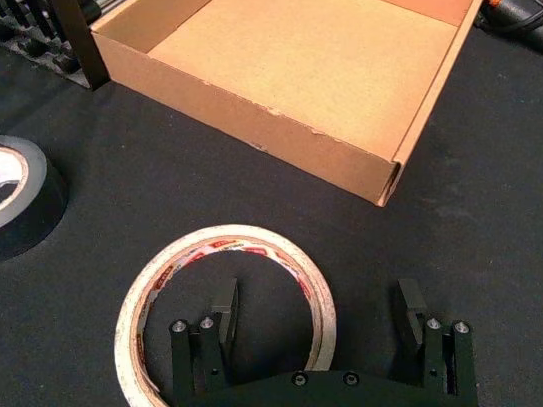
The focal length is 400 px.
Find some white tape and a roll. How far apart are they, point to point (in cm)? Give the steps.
White tape: at (208, 241), depth: about 19.3 cm
Roll: at (15, 224), depth: about 17.6 cm
Gap across the image: about 8.4 cm
Depth gap = 19.3 - 17.6 = 1.7 cm
Straight-line distance = sqrt(gap across the image^2 + depth gap^2) = sqrt(8.4^2 + 1.7^2) = 8.6 cm
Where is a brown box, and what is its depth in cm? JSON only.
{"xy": [308, 42], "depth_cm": 29.5}
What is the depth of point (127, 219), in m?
0.20
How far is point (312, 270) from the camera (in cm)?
18.6
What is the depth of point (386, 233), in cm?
20.7
